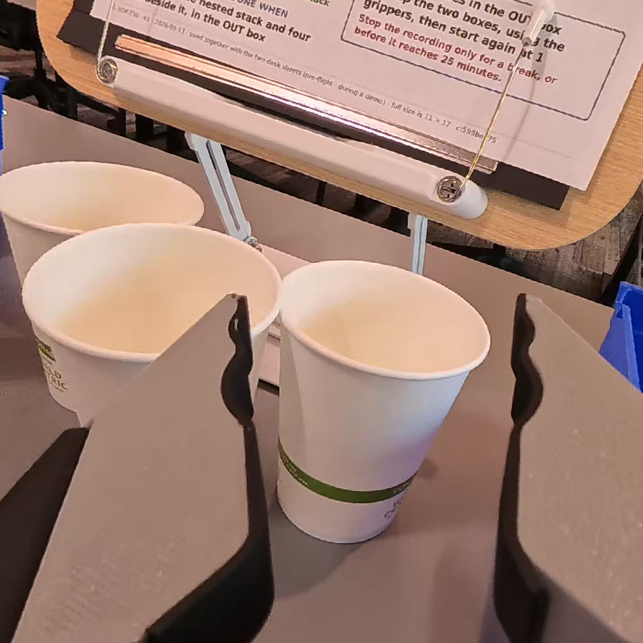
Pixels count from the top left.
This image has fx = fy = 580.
Question: how far apart pixel (318, 576) and pixel (536, 365)
(Unit: mm) Just the number.
Answer: 188

Question: Can you tell how far pixel (206, 35) is from the camera? (Unit: mm) Just the number.
Answer: 320

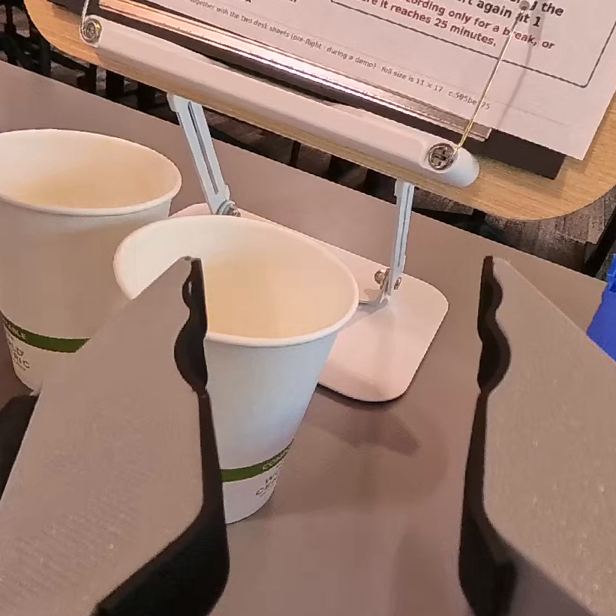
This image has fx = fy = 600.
Question: how far apart pixel (4, 500) and pixel (28, 259)
(Unit: mm) Just the number.
Answer: 201

Question: Can you tell how far pixel (407, 137) is from the camera? (Unit: mm) Just the number.
Answer: 265

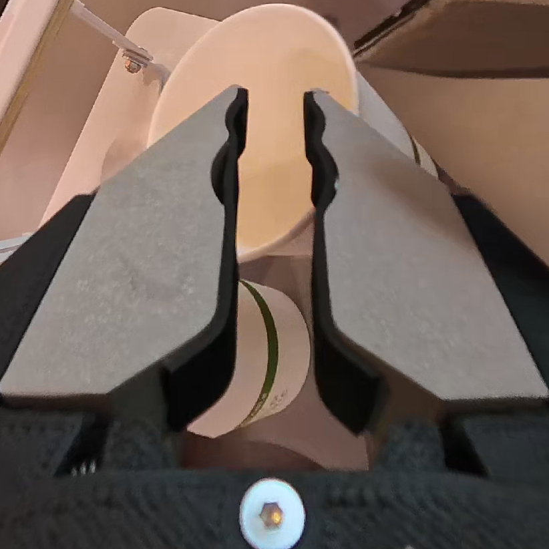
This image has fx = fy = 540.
Question: how far apart pixel (359, 389) and pixel (452, 534)
(Unit: mm) Just the number.
Answer: 23

Question: Can you tell how far pixel (323, 276) is from the camera? (Unit: mm) Just the number.
Answer: 81

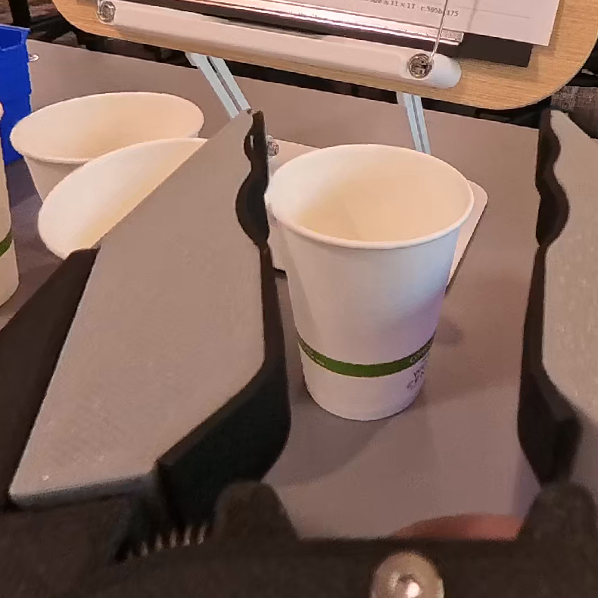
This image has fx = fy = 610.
Question: how far apart pixel (459, 99) and pixel (377, 284)
(Unit: mm) Just the number.
Answer: 113

Question: Can you tell how far pixel (377, 284) is from the camera? (Unit: mm) Just the number.
Answer: 245

